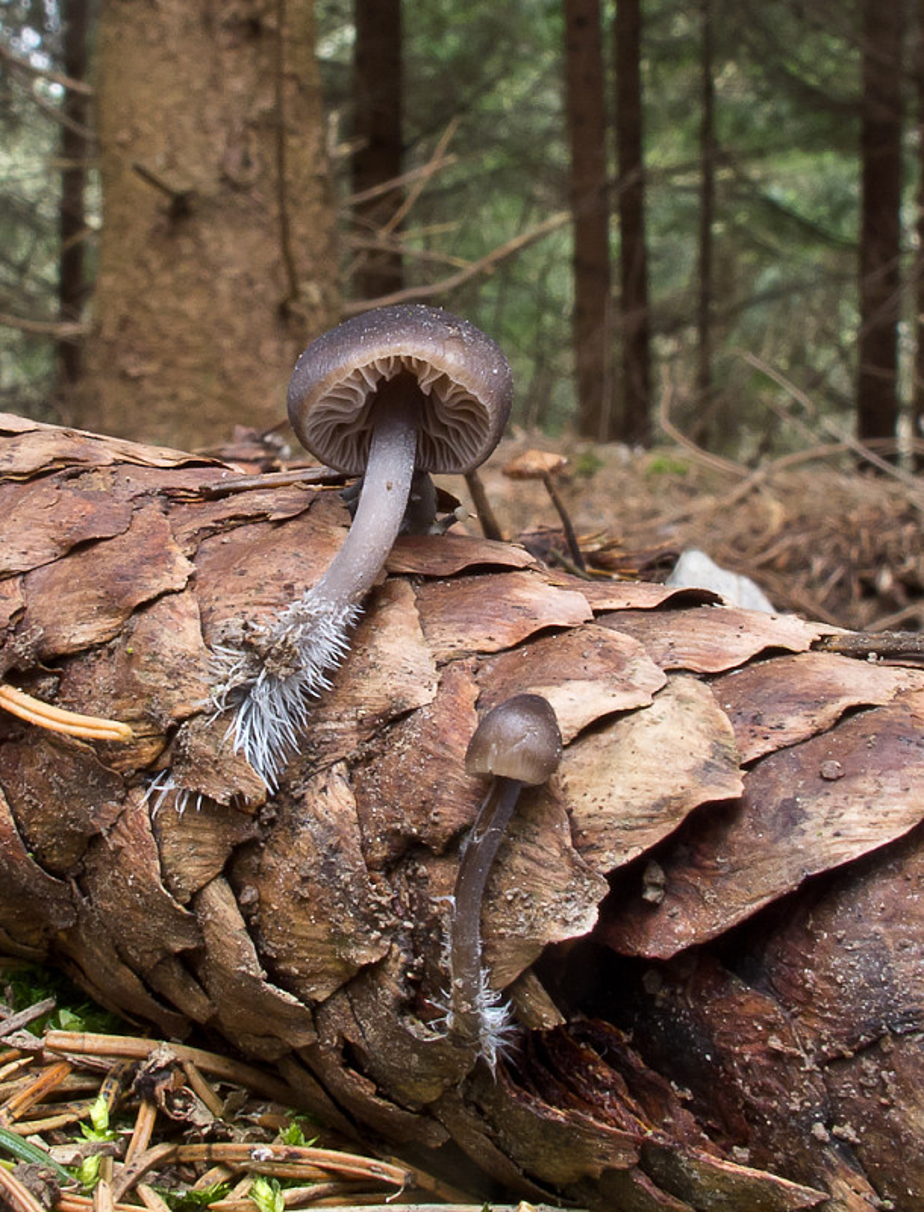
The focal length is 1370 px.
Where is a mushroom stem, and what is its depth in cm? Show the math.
Pixel: (323, 605)
Edge pixels: (247, 759), (417, 390)
Size in the image = sqrt((417 - 247)^2 + (759 - 390)^2) = 406 px
True size: about 2.4 cm
Distance = focal length * true size / size in the image = 1370 * 2.4 / 406 = 8.1 cm
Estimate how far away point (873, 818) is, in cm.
7.3
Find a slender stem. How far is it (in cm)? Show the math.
Pixel: (471, 902)
Edge pixels: (456, 1026), (496, 777)
Size in the image = sqrt((496 - 456)^2 + (1026 - 777)^2) = 252 px
True size: about 1.3 cm
Distance = focal length * true size / size in the image = 1370 * 1.3 / 252 = 7.1 cm
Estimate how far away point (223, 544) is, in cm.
8.5
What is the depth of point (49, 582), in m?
0.083
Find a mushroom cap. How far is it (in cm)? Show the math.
Pixel: (391, 353)
Edge pixels: (290, 390), (512, 385)
Size in the image = sqrt((512 - 290)^2 + (390 - 385)^2) = 222 px
True size: about 1.4 cm
Distance = focal length * true size / size in the image = 1370 * 1.4 / 222 = 8.6 cm
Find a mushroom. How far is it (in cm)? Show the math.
Pixel: (379, 438)
Edge pixels: (247, 756), (443, 315)
Size in the image = sqrt((443 - 247)^2 + (756 - 315)^2) = 483 px
True size: about 2.9 cm
Distance = focal length * true size / size in the image = 1370 * 2.9 / 483 = 8.2 cm
